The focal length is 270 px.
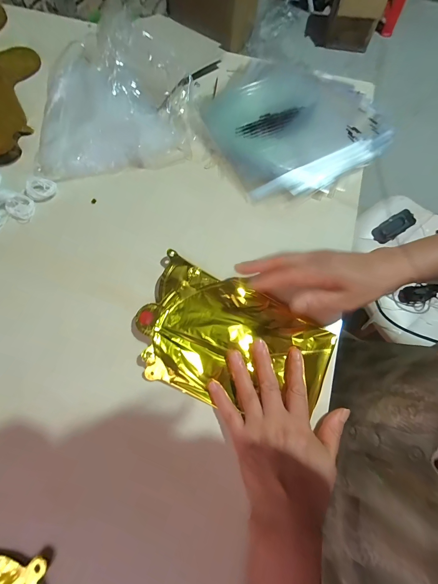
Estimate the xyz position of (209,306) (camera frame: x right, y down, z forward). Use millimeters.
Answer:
(-11, 18, 323)

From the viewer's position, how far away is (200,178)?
40.7cm

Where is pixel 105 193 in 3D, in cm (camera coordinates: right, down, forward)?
(-16.5, -14.4, 39.2)

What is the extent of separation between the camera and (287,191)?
387 mm

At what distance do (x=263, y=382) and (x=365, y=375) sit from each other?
0.168 meters

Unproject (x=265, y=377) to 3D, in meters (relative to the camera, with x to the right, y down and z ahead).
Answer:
(0.049, 0.092, 0.288)

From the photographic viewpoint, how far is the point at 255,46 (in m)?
1.846

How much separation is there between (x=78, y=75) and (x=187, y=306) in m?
0.378

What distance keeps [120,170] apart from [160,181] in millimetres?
61

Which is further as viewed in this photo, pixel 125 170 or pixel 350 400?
pixel 125 170

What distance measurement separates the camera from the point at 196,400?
0.294 m

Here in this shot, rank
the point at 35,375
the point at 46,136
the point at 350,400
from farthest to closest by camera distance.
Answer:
1. the point at 46,136
2. the point at 350,400
3. the point at 35,375

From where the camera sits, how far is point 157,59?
41.4 centimetres

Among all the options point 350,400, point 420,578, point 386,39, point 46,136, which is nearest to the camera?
point 420,578

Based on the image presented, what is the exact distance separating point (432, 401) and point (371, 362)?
172 millimetres

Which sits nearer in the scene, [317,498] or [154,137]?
[317,498]

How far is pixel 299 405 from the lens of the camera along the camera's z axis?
0.918 feet

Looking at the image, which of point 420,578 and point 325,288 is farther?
point 325,288

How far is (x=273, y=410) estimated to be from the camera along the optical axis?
273 millimetres

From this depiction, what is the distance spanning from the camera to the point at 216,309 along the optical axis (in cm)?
32.3

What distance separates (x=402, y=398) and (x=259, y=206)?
0.284m

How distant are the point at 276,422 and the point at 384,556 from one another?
11.5 centimetres

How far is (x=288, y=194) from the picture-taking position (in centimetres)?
38.6
